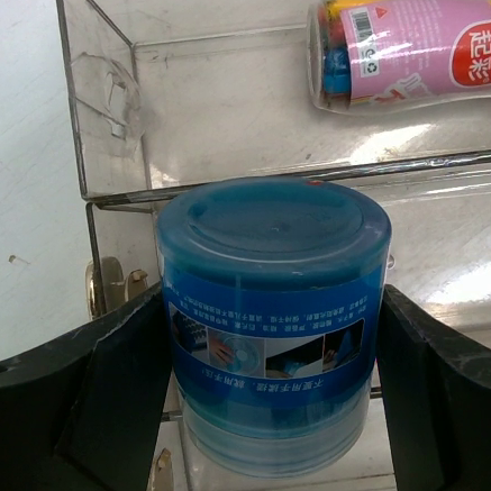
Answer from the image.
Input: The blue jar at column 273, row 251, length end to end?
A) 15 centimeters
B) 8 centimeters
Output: B
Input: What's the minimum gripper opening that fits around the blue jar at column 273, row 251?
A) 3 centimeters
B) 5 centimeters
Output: B
